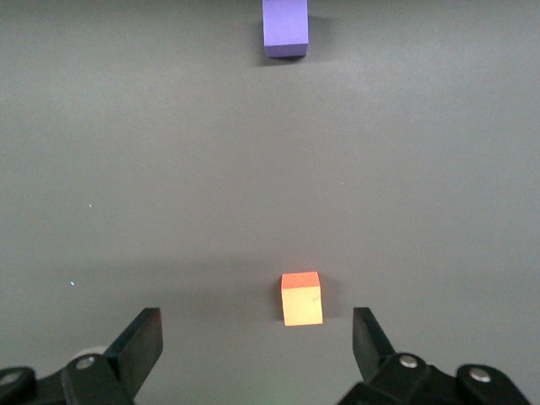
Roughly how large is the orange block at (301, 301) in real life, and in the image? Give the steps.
True span ≈ 8.3 cm
Opposite edges: (299, 272), (303, 324)
Span in the image = √((303 − 299)² + (324 − 272)²) = 52 px
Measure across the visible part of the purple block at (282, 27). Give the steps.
True span ≈ 6.0 cm
Opposite edges: (264, 28), (307, 27)
Span in the image = √((307 − 264)² + (28 − 27)²) = 43 px
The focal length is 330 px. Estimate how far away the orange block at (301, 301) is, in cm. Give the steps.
Distance = focal length × true span / span in the image = 330 × 8.3 / 52 = 52.7 cm
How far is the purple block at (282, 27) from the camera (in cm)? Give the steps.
Distance = focal length × true span / span in the image = 330 × 6.0 / 43 = 46.0 cm
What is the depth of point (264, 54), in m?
0.508
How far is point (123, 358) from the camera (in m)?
0.117
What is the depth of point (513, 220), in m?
0.531
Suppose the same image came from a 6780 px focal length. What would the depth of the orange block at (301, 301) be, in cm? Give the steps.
Distance = focal length × true span / span in the image = 6780 × 8.3 / 52 = 1082.2 cm
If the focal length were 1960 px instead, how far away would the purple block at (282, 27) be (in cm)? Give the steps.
Distance = focal length × true span / span in the image = 1960 × 6.0 / 43 = 273.5 cm
